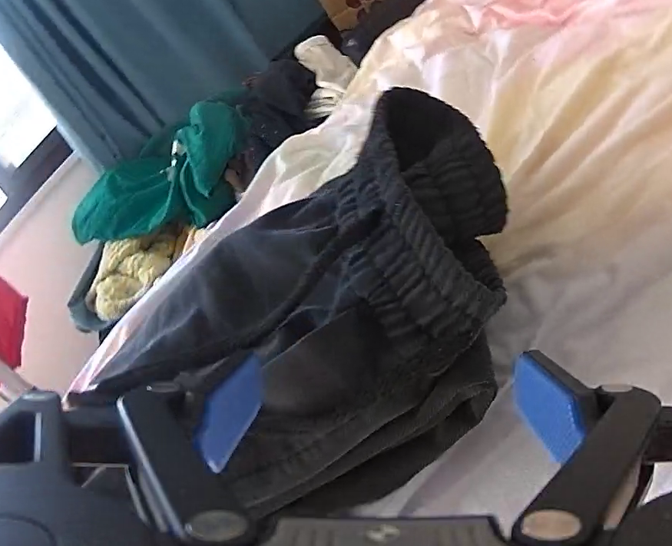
Give the depth of the surface at (312, 288) relative to the camera.
1: 129 millimeters 2: 282 millimeters 3: 618 millimeters
2
Is it the surface at (305, 122) or the surface at (46, 406) that's farther from the camera?
1: the surface at (305, 122) 2: the surface at (46, 406)
1
closer one? the surface at (310, 388) / the surface at (294, 93)
1: the surface at (310, 388) 2: the surface at (294, 93)
1
Guess how far the surface at (82, 146) is from the lens.
1: 957 millimeters 2: 2530 millimeters 3: 1556 millimeters
3
How far would I have to move to get from the surface at (312, 288) to the surface at (82, 146) in a straight line?
1: 2611 millimeters 2: 1521 millimeters 3: 886 millimeters 4: 517 millimeters
2
Between the surface at (294, 93) and the surface at (46, 406), how far is it?
1: 1310 millimeters 2: 668 millimeters
1
distance from camera to the surface at (375, 366)?
1: 885 millimeters 2: 466 millimeters 3: 246 millimeters 4: 1679 millimeters
3
Length of the straight line joining the surface at (310, 388) and the surface at (305, 122)?
1: 1138 millimeters 2: 1619 millimeters 3: 2305 millimeters 4: 799 millimeters
1
